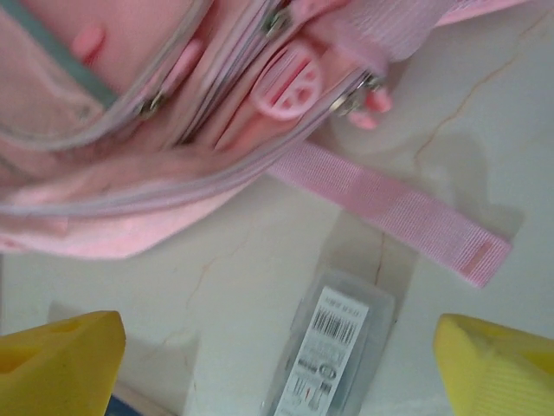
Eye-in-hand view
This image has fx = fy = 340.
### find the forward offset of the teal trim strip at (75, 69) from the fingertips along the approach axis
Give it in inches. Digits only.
4.4

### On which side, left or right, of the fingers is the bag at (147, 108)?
left

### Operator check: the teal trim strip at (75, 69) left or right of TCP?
left

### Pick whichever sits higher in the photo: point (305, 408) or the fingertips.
the fingertips

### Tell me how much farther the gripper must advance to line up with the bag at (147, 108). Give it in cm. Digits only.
10.4

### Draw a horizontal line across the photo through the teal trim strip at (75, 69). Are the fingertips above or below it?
below

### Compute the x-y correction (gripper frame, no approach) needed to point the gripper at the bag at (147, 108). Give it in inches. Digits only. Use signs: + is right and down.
(-2.6, -1.6)

